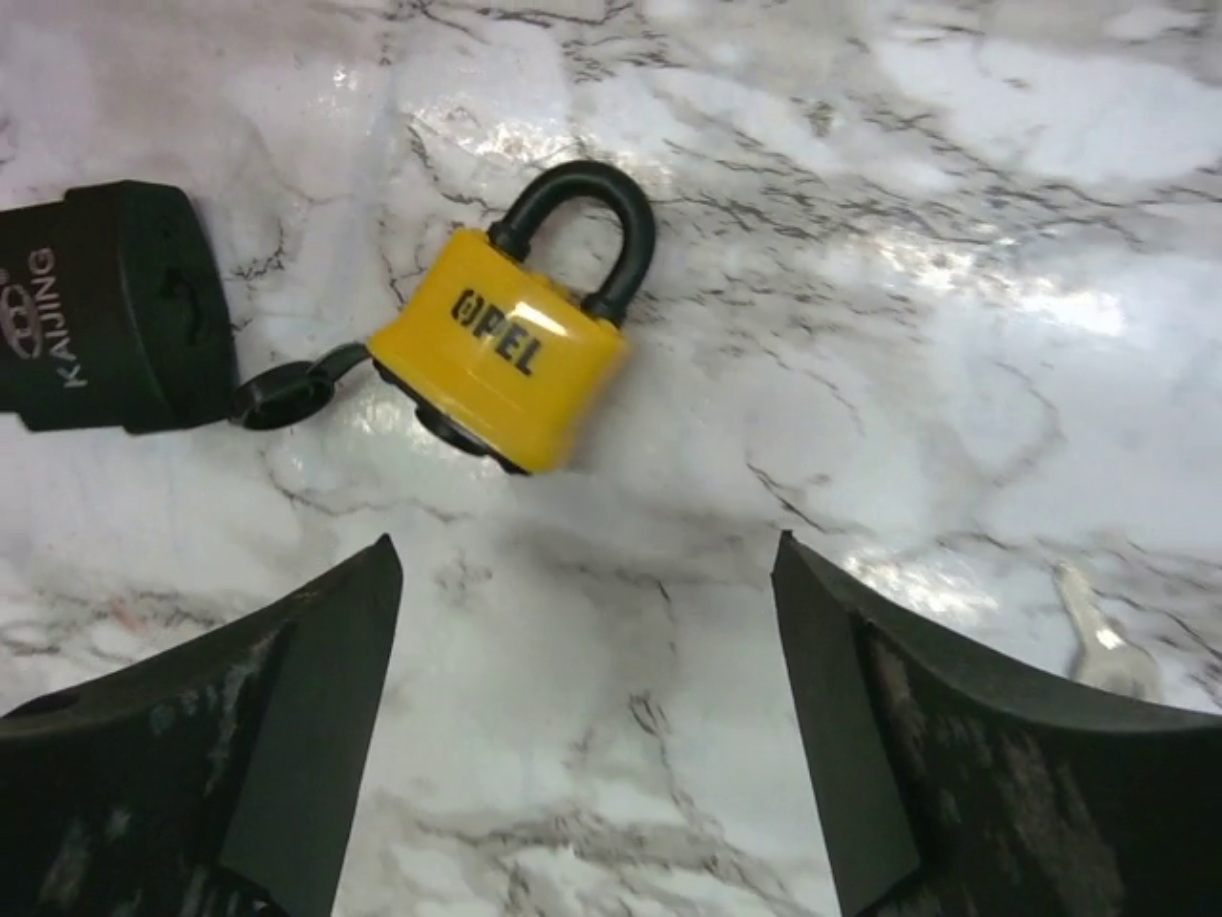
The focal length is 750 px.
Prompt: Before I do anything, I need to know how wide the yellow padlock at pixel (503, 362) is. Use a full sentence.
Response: The true width of the yellow padlock at pixel (503, 362) is 44 mm.

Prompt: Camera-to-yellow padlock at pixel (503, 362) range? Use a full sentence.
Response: The distance between the lens and the yellow padlock at pixel (503, 362) is 155 mm.

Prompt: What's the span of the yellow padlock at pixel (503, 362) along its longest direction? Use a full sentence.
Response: The object referred to as the yellow padlock at pixel (503, 362) is roughly 68 mm long.

